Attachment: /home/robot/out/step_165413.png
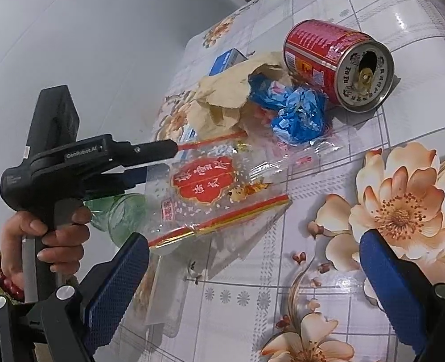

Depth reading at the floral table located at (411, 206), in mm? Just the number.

143

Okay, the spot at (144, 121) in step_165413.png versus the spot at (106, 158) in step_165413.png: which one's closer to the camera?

spot at (106, 158) in step_165413.png

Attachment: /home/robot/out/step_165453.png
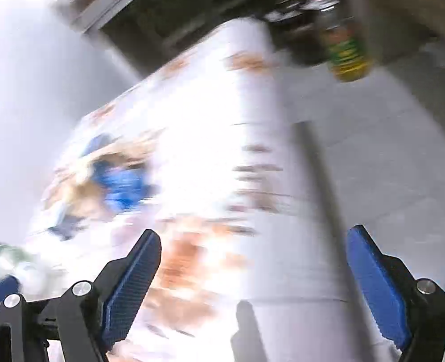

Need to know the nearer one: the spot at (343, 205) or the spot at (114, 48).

spot at (343, 205)

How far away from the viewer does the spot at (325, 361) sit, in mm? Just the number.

142

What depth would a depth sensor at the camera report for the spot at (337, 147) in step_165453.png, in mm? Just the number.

782

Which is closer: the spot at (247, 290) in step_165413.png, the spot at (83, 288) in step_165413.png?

spot at (83, 288) in step_165413.png

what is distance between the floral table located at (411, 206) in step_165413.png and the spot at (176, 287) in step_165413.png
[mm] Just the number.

272

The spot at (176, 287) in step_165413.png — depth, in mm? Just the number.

316

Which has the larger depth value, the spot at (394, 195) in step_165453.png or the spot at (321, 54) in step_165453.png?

spot at (321, 54) in step_165453.png

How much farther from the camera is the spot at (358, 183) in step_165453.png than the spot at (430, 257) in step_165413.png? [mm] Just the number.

553

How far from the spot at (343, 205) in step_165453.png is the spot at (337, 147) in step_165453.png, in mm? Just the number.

203

